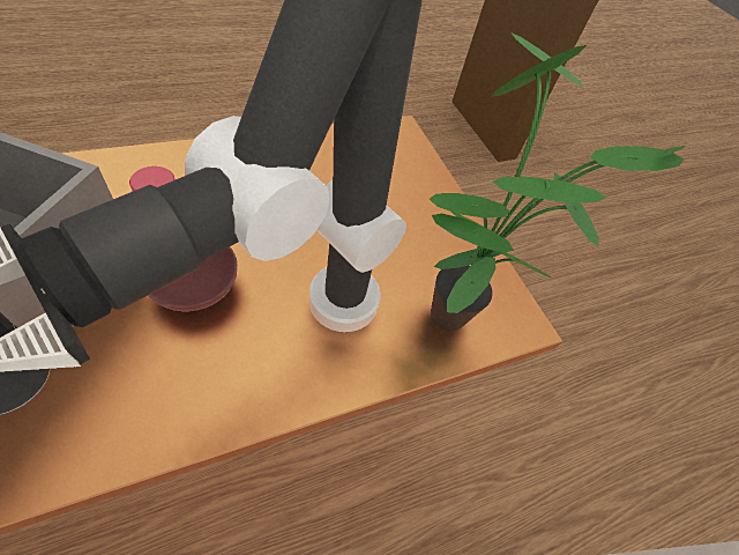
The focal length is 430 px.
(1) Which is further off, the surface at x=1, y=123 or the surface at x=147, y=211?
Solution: The surface at x=1, y=123, by depth.
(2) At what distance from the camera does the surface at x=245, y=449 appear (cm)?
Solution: Looks like 54.0 cm.
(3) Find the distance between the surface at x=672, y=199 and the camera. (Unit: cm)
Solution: The camera is 199.3 cm from the surface at x=672, y=199.
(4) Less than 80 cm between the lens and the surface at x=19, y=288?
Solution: Yes
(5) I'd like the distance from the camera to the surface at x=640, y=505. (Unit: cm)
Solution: I'd estimate 117.7 cm.
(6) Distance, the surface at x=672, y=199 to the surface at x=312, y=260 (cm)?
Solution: I'd say 199.8 cm.
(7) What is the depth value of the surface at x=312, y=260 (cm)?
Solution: It's about 70.8 cm away.
